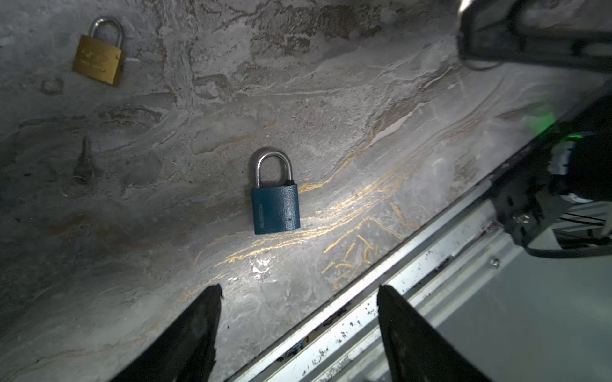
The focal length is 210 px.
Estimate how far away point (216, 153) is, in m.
0.172
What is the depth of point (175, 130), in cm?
16.5
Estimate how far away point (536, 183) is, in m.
0.222
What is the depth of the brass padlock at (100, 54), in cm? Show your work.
Physical size ~ 4.6 cm
Edge pixels: (93, 78), (111, 18)
Size in the image = sqrt((111 - 93)**2 + (78 - 18)**2) = 63 px
Depth = focal length * physical size / size in the image = 210 * 4.6 / 63 = 15.3 cm
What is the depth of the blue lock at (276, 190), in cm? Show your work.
Physical size ~ 3.7 cm
Edge pixels: (251, 193), (297, 189)
Size in the image = sqrt((297 - 251)**2 + (193 - 189)**2) = 46 px
Depth = focal length * physical size / size in the image = 210 * 3.7 / 46 = 16.9 cm
